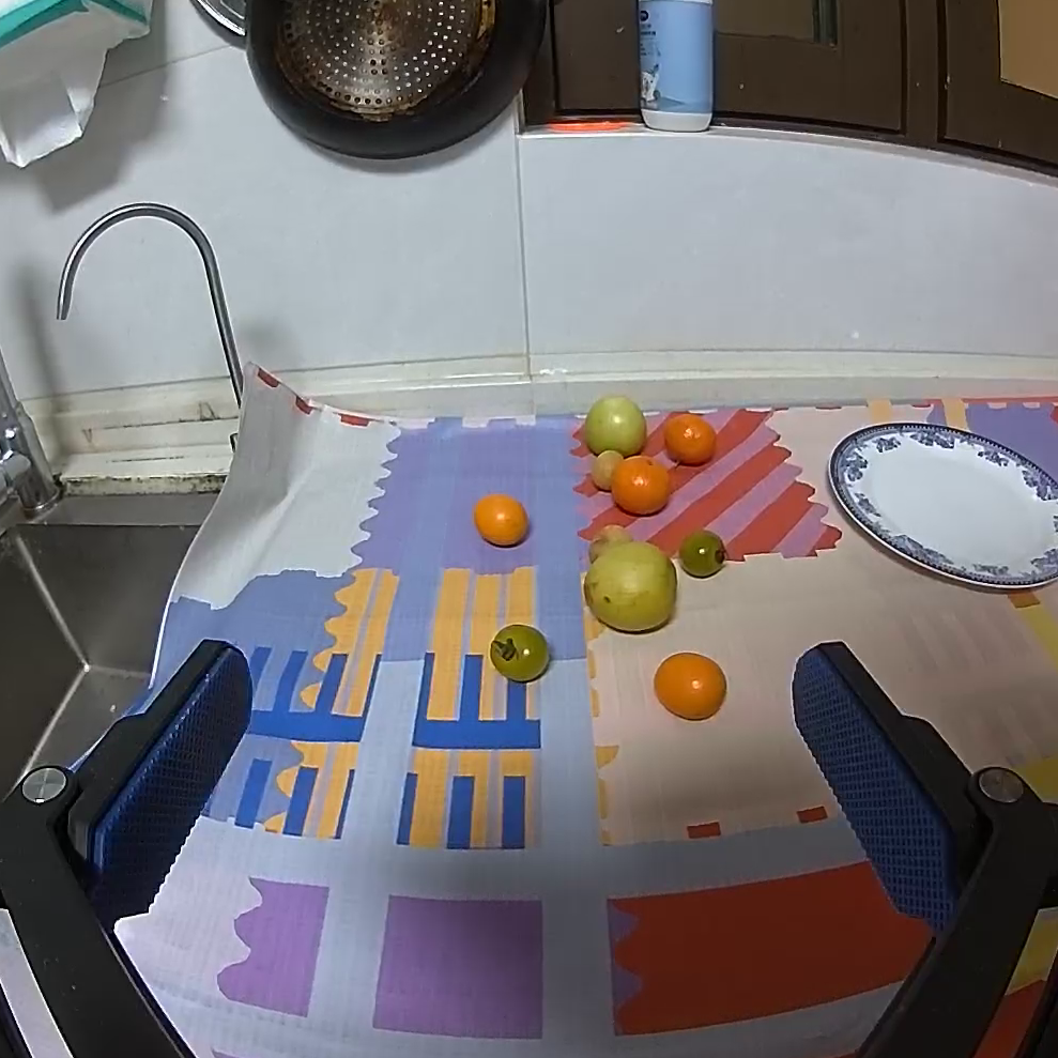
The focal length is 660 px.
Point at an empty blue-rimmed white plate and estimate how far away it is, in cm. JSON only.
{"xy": [1055, 563], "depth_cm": 33.5}
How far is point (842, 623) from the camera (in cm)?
33.7
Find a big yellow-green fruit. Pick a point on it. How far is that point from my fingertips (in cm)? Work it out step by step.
Where the fingertips would meet: at (521, 630), depth ≈ 13.1 cm
Big yellow-green fruit: at (629, 586), depth ≈ 32.9 cm
Ahead = object depth - fingertip depth = 32.9 - 13.1 = 19.8 cm
Right of the fingertips ≈ 5.5 cm
Down from the fingertips ≈ 3.0 cm
Distance = sqrt(ahead^2 + right^2 + down^2) = sqrt(19.8^2 + 5.5^2 + 3.0^2) = 20.8 cm
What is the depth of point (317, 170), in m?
0.469
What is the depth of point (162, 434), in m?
0.571
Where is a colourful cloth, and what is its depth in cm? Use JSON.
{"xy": [488, 943], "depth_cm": 20.0}
